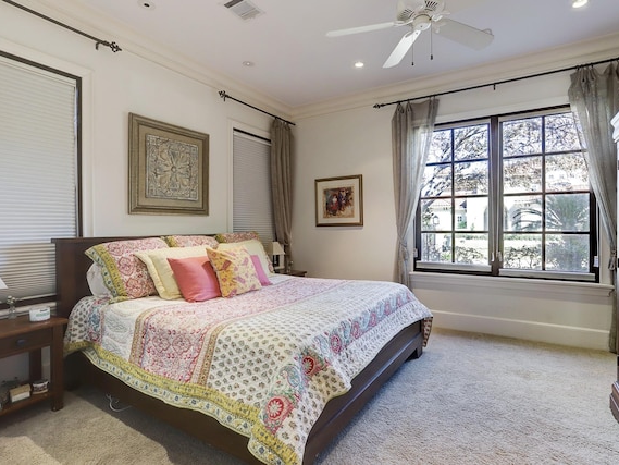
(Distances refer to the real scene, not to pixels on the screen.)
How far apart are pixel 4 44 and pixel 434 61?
3599 mm

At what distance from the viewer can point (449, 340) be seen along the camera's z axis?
11.6ft

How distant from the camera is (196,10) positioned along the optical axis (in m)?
2.69

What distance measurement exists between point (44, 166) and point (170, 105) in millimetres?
1292

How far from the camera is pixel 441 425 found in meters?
2.02

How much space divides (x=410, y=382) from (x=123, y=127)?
10.6 ft

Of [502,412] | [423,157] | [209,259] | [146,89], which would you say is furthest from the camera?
[423,157]

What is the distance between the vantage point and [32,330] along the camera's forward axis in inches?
84.8

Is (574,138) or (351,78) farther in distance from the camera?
(351,78)

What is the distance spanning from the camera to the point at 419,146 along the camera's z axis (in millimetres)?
3950

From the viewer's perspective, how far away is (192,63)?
3.51 m

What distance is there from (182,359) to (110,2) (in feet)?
8.77

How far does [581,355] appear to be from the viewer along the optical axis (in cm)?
302

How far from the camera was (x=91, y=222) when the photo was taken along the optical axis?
282 centimetres

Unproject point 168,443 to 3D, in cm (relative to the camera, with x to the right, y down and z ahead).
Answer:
(-79, 118, 192)

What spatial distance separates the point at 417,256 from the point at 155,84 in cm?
340

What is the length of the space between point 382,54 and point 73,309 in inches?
138

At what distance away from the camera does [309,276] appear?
4.83 metres

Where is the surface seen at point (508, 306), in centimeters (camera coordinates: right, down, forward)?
(215, 80, 359)

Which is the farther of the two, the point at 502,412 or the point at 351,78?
the point at 351,78

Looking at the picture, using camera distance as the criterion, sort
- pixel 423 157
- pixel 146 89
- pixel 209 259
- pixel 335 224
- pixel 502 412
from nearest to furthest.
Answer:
pixel 502 412 → pixel 209 259 → pixel 146 89 → pixel 423 157 → pixel 335 224

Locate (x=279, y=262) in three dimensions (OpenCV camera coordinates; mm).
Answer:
(-411, 414, 4617)

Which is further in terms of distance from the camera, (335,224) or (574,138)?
(335,224)
